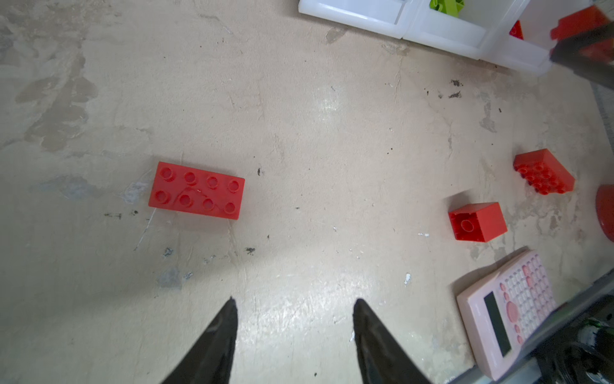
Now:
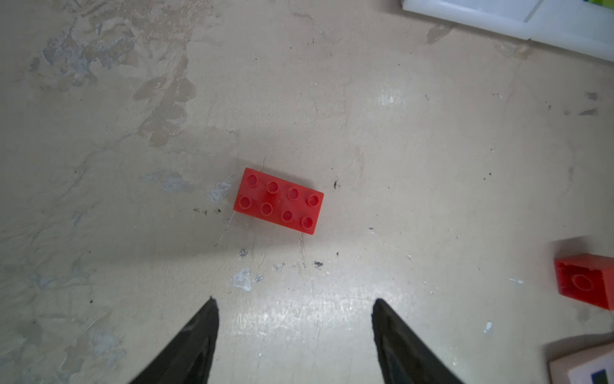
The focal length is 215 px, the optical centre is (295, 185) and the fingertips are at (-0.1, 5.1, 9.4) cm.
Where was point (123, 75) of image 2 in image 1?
[2, 76]
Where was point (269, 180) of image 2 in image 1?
[185, 171]
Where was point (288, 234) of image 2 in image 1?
[215, 224]
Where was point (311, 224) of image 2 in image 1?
[234, 208]
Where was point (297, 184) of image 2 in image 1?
[217, 173]
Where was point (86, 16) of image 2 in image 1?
out of view
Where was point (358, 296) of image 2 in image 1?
[292, 274]
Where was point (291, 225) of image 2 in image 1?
[213, 213]
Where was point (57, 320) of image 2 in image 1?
out of view
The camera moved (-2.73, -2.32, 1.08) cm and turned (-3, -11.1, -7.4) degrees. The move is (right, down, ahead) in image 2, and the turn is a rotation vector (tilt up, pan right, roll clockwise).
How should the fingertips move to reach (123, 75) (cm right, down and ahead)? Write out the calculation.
Same point in image 1: (2, 76)
Lens distortion: small, but non-square pixels can throw off triangulation
Depth by eye ≈ 17.5 cm
Right of the camera ≈ -13.9 cm
Down from the camera ≈ -8.4 cm
From the fingertips = (right, down, depth) - fingertips = (-13.9, -8.4, 17.5) - (-0.1, 5.1, 9.4) = (-13.8, -13.5, 8.1) cm
Would the fingertips close on that exact spot? no
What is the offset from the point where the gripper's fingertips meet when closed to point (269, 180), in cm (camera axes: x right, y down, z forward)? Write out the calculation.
Same point in image 1: (185, 171)
Lens distortion: small
Without the rotation = (185, 171) rotated by (3, 11.1, 7.4) degrees = (236, 151)
Parallax in x = 236 - 269 = -33 px
Pixels from centre = 236 - 295 = -59 px
Depth = (focal length * move right - pixels from centre * move ahead) / parallax = (215 * (-2.73) - (-59) * 1.08) / (-33) = (-586.95 - (-63.72)) / (-33) = -523.23 / (-33) = 15.9 cm
Right of the camera = (x - centre x) * depth / focal length = (269 - 295) * 15.9 / 215 = -1.9 cm
Down from the camera = (y - centre y) * depth / focal length = (180 - 185) * 15.9 / 215 = -0.4 cm
From the fingertips = (right, down, depth) - fingertips = (-1.9, -0.4, 15.9) - (-0.1, 5.1, 9.4) = (-1.8, -5.5, 6.5) cm
Would the fingertips close on that exact spot? no
